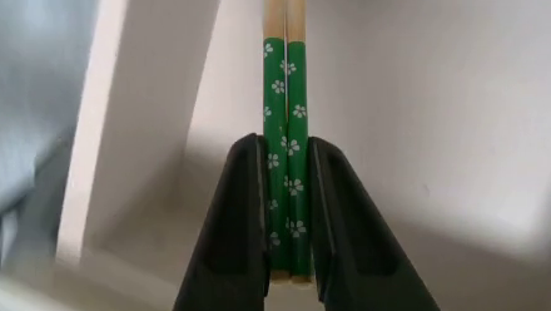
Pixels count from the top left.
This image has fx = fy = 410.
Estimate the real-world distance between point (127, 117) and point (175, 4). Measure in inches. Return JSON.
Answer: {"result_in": 3.5}
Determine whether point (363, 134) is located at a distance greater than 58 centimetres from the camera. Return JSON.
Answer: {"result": false}
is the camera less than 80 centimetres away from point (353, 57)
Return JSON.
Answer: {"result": true}
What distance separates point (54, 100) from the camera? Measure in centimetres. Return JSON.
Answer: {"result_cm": 82.0}
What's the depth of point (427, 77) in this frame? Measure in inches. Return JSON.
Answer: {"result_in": 13.2}
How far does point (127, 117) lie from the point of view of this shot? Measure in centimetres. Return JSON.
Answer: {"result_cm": 28.3}
